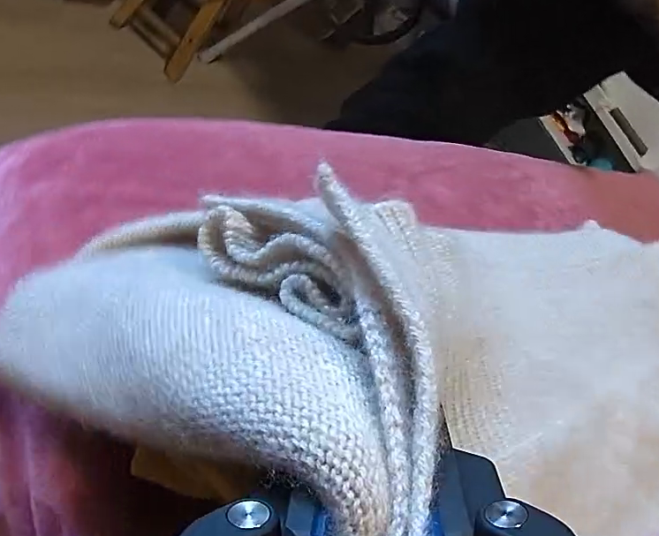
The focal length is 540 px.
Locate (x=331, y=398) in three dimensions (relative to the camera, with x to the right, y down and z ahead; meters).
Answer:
(0.000, 0.023, 0.094)

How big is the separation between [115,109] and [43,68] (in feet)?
0.50

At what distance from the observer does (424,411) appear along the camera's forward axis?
95 mm

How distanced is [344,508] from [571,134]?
186.0 centimetres

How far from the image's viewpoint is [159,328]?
0.357ft

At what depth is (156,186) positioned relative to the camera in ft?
0.81

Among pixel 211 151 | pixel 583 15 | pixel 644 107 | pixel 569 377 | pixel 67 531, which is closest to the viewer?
pixel 67 531

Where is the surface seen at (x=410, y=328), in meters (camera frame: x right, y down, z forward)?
(0.015, 0.012, 0.103)

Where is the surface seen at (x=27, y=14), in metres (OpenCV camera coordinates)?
(-0.568, -0.462, 0.818)

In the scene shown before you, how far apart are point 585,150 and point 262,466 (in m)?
1.88

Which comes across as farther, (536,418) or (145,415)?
(536,418)

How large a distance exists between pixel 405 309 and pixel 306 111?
1214 millimetres

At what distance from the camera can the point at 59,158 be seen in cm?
22.1

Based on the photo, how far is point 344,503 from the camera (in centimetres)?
8.3

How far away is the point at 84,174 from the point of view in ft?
0.74

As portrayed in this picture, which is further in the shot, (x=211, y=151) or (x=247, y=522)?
(x=211, y=151)

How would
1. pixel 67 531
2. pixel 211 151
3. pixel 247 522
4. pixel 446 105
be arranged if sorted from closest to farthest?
pixel 247 522, pixel 67 531, pixel 211 151, pixel 446 105

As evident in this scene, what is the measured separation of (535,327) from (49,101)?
2.741 ft

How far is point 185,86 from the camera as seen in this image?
101.9 centimetres

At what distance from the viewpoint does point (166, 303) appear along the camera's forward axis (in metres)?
0.11

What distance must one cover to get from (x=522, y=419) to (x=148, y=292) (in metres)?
0.13

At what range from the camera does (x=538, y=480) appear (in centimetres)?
16.3

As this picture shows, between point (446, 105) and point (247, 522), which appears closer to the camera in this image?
point (247, 522)
